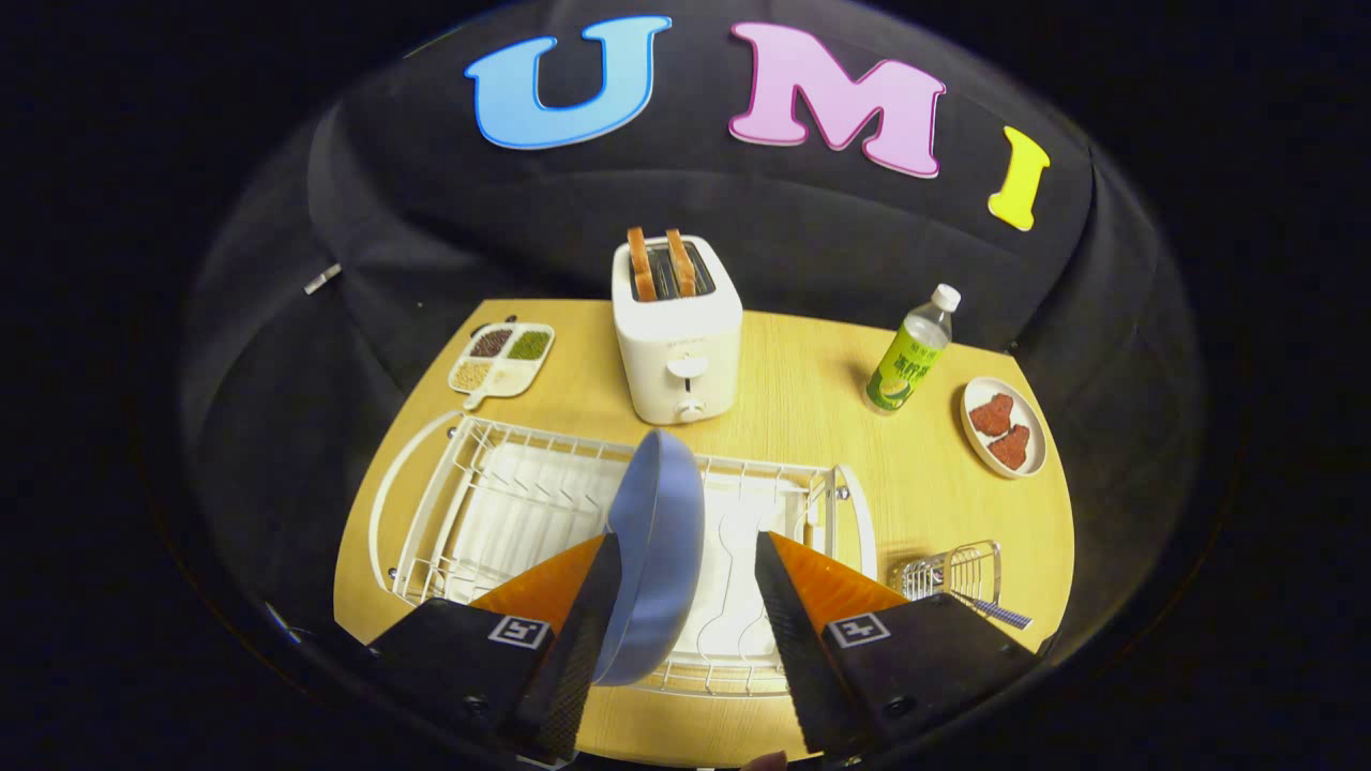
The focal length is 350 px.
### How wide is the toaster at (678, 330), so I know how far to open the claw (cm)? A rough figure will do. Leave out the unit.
11

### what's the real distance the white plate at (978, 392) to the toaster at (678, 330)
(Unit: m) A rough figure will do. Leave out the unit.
0.50

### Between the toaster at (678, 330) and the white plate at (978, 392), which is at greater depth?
white plate

